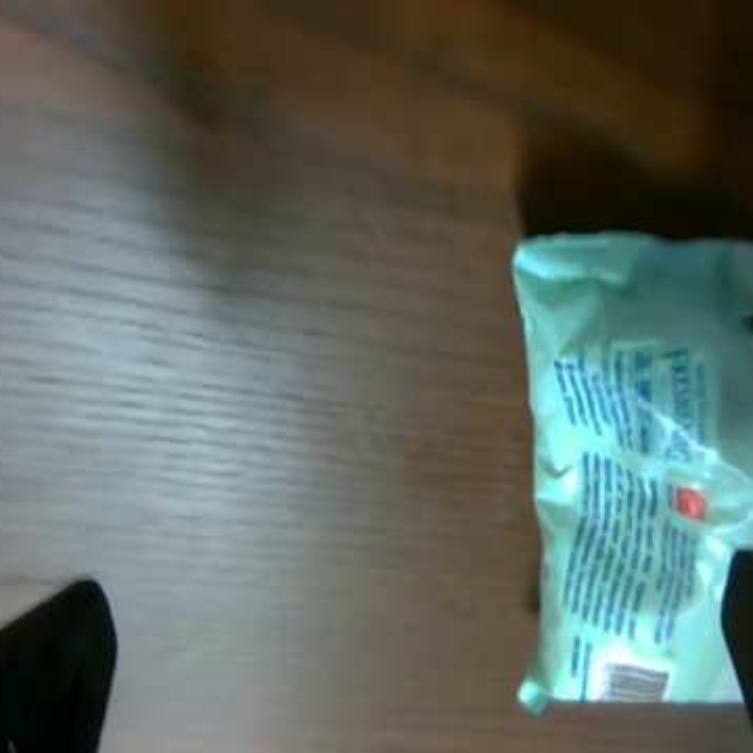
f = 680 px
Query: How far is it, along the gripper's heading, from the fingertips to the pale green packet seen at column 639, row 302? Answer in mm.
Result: 39 mm
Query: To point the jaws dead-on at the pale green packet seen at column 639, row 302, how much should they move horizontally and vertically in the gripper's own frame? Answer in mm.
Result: right 41 mm; up 34 mm
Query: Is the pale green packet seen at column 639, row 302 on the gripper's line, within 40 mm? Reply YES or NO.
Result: NO
